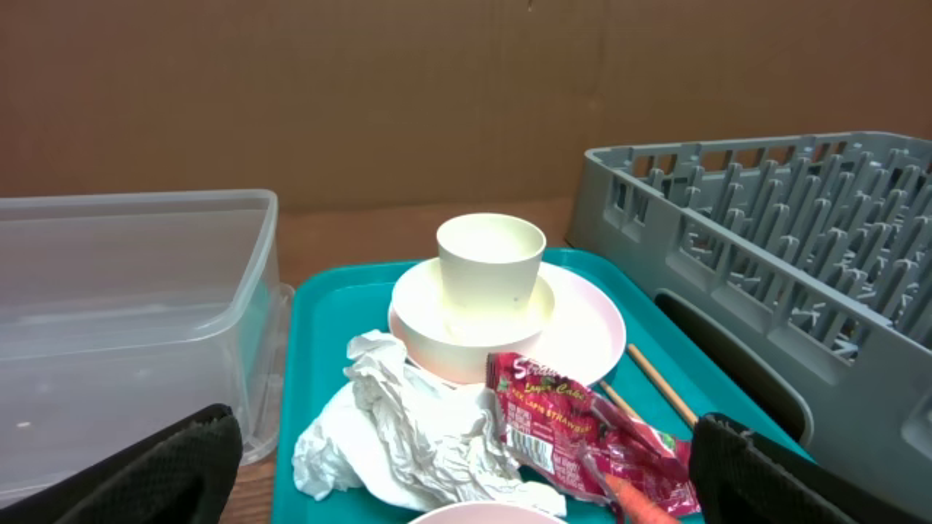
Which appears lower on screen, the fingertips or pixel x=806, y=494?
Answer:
Pixel x=806, y=494.
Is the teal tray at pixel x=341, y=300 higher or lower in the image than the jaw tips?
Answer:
Higher.
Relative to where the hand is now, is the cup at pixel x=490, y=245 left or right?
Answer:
Right.
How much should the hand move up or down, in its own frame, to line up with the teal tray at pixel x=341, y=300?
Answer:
Down 14.1 cm.
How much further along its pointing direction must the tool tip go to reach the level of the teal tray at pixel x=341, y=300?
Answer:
Roughly 28.9 cm.
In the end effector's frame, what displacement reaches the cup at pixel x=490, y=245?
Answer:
Right 1.6 cm, then down 6.7 cm, then forward 24.3 cm.
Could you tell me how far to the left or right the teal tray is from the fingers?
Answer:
Left 11.1 cm.
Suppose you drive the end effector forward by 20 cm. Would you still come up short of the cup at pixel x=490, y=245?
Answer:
Yep.
